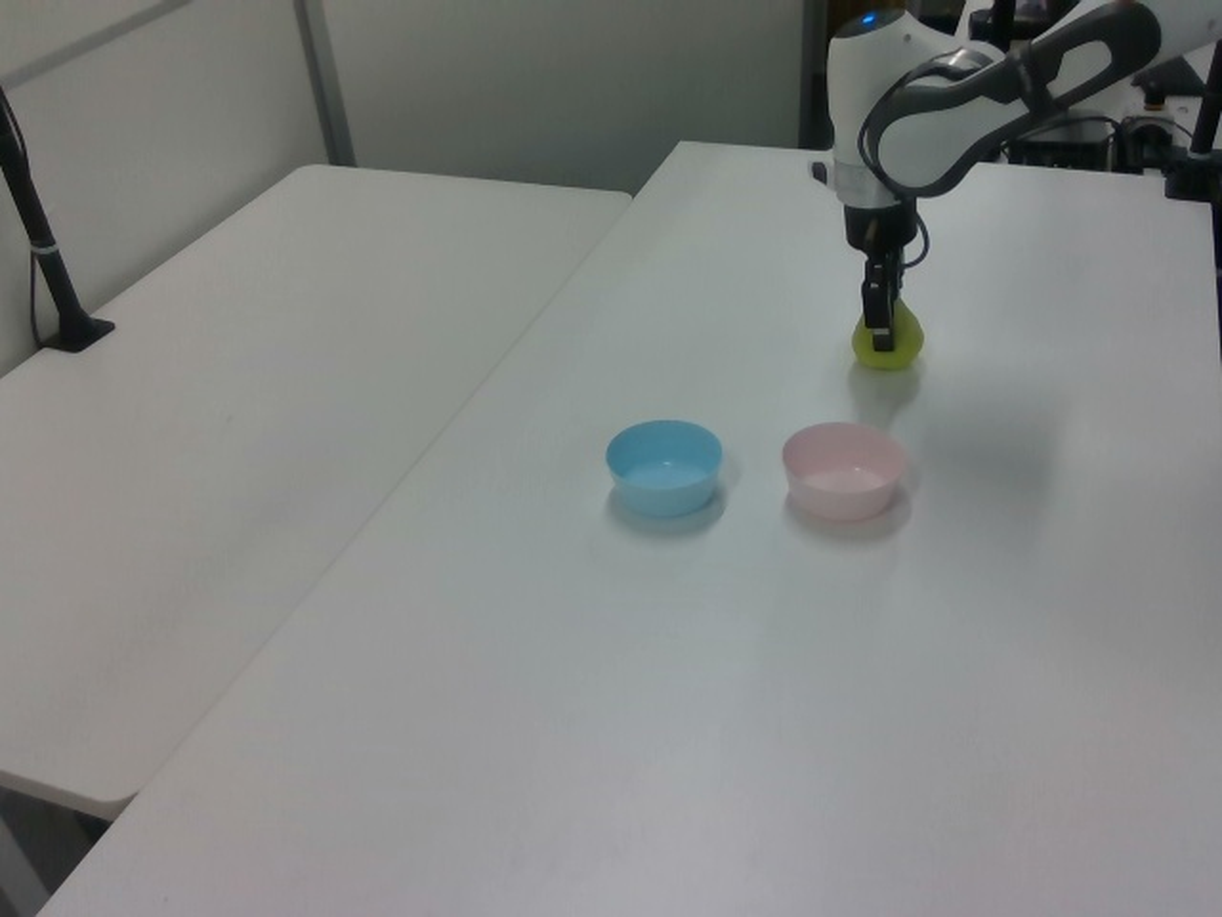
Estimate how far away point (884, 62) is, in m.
1.096
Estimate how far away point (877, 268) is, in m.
1.233
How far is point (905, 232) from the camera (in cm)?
121.1
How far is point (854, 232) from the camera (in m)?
1.224
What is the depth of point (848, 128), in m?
1.146
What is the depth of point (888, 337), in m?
1.274
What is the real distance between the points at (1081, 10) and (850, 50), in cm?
22.5
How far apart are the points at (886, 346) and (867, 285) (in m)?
0.092
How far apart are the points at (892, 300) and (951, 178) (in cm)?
22.9
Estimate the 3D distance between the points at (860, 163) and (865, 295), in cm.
13.8
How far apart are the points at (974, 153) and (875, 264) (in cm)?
22.5
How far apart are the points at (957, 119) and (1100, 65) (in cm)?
11.9
